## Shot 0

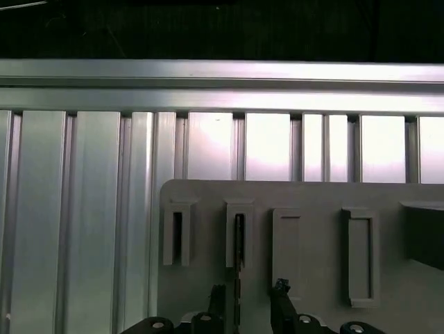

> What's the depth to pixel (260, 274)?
0.18 m
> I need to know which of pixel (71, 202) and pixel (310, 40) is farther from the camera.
Pixel (310, 40)
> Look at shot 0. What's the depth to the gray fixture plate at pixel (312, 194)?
0.18 m
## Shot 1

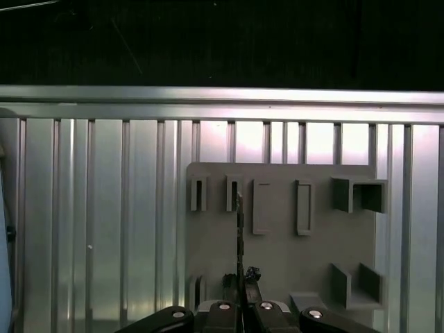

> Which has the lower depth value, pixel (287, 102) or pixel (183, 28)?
Pixel (287, 102)
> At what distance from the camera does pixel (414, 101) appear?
0.30 m
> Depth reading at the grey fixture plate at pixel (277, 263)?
0.30 m
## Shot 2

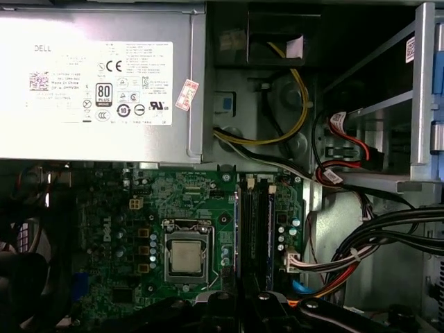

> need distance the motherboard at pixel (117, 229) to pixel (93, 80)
0.19 m
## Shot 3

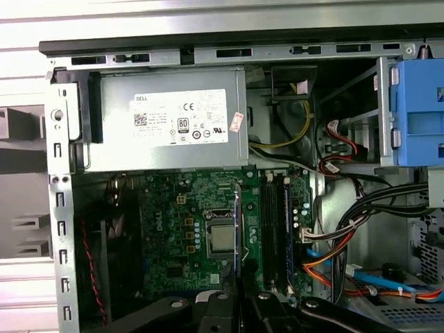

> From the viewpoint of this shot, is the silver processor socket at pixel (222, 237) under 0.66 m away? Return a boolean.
True
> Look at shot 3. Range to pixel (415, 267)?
0.38 m
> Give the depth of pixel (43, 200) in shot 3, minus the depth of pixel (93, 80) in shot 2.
0.23 m
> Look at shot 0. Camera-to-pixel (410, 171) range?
0.19 m
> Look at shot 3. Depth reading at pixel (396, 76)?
0.21 m
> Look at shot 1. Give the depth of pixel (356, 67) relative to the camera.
1.10 m
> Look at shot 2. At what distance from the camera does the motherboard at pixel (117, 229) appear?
0.28 m
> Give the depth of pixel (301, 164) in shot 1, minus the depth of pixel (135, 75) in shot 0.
0.11 m
